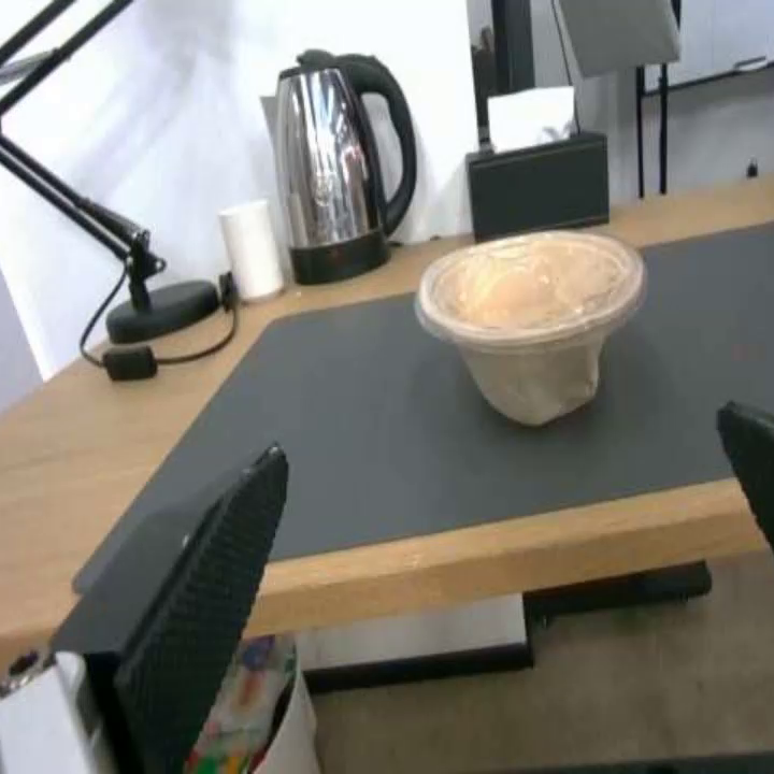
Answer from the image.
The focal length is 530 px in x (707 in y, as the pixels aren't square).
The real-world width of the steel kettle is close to 19.7 cm.
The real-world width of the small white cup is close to 6.4 cm.
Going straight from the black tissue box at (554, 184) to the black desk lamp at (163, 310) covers 53.9 cm.
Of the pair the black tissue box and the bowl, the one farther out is the black tissue box.
